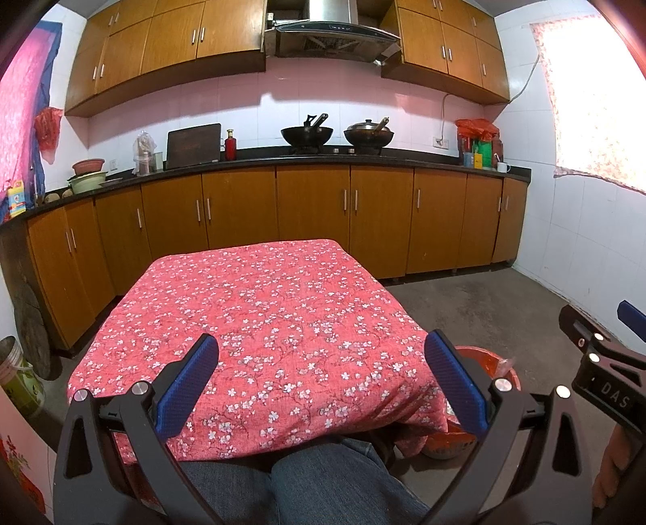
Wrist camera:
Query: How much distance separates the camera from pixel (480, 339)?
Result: Approx. 0.983 meters.
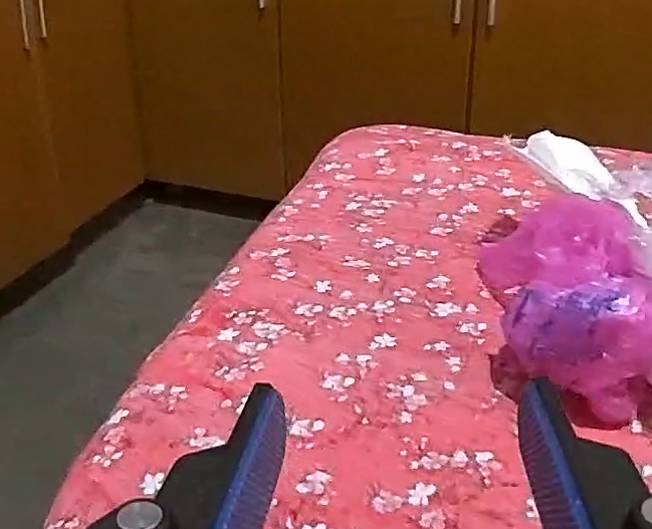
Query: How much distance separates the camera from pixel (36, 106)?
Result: Approx. 1.079 meters.
